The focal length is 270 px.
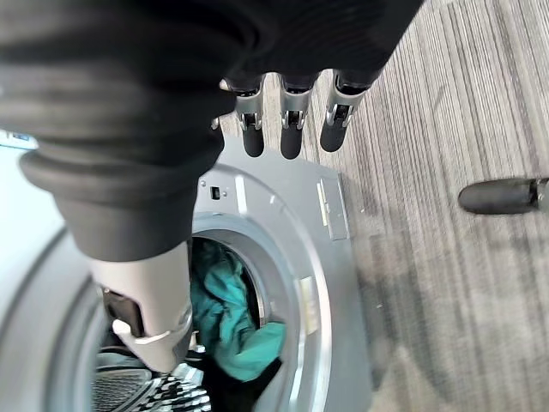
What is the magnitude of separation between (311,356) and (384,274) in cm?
30.0

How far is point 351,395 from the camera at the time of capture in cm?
51.1

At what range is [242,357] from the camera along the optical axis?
1.375 ft

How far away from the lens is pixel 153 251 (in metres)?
0.066

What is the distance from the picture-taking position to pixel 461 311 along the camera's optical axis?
555mm

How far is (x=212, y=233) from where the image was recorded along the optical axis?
1.103 ft

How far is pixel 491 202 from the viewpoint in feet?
1.670

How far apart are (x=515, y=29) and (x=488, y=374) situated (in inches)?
26.08

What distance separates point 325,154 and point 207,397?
0.604m

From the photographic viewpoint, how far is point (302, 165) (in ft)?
1.678

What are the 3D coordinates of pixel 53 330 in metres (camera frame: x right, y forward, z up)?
(-0.156, 0.205, -0.084)

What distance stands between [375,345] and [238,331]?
0.409 metres

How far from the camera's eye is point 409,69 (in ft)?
1.988

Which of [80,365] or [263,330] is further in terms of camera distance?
[263,330]

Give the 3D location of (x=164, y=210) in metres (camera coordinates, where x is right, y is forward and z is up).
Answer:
(-0.022, 0.063, 0.002)

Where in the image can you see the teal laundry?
[227, 318]

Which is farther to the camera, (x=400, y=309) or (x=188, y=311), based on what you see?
(x=400, y=309)

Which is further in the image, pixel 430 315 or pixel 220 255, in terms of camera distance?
pixel 430 315
